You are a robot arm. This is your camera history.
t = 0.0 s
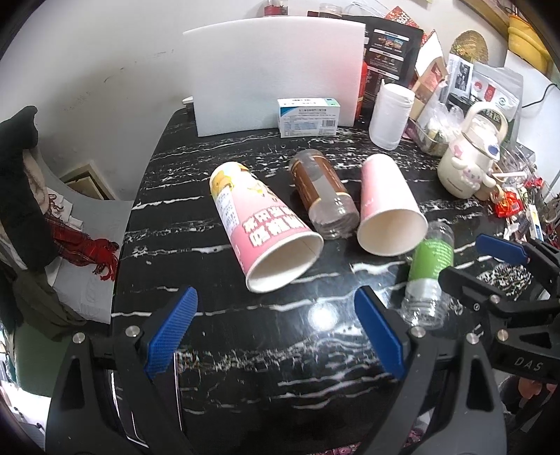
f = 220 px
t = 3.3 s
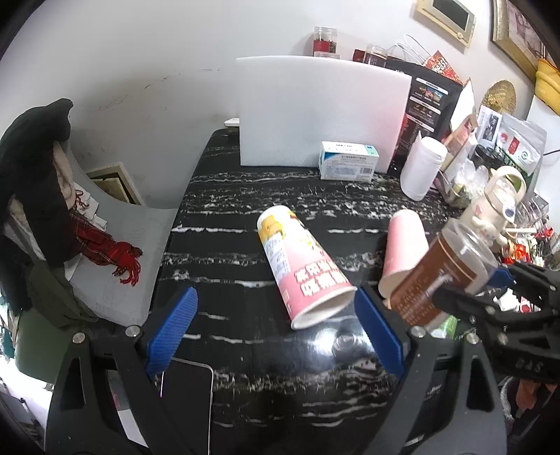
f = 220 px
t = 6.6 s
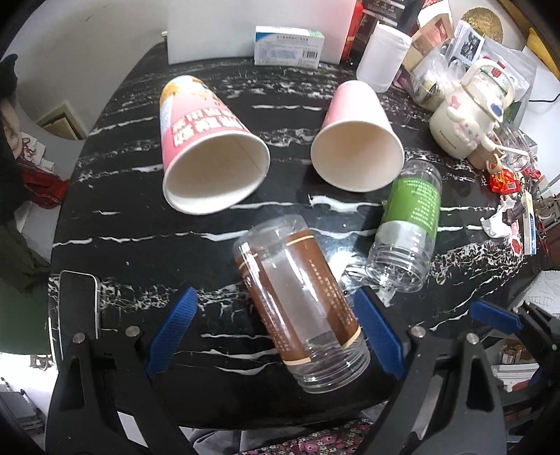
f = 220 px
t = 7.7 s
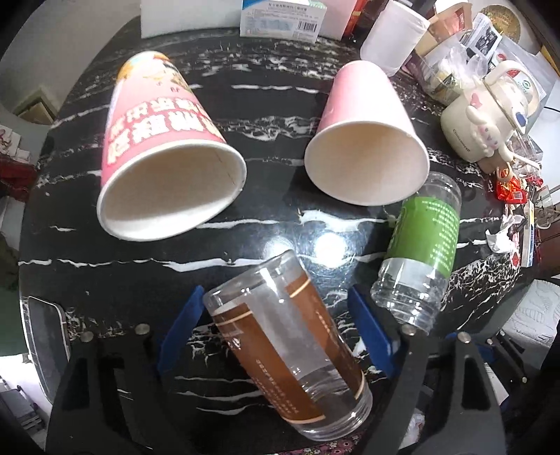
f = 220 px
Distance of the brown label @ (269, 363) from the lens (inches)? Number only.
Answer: 3.6
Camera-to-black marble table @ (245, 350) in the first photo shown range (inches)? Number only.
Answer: 8.1
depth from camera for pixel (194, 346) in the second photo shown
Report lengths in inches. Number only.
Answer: 9.6
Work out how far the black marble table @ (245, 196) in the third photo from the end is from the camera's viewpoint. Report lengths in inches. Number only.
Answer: 16.6
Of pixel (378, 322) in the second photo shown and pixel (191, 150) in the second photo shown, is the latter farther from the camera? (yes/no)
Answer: Yes.
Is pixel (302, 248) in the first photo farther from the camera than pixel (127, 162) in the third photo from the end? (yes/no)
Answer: No.
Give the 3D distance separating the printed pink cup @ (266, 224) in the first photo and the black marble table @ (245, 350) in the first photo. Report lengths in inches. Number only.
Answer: 5.5
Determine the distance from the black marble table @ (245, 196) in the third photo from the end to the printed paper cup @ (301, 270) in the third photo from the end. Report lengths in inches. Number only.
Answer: 9.1
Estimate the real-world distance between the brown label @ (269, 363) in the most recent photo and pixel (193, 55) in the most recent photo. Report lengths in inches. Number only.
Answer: 13.2
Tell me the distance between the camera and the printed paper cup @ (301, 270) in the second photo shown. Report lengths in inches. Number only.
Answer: 9.3
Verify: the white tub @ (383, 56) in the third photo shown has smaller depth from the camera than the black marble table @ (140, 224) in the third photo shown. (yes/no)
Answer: No.
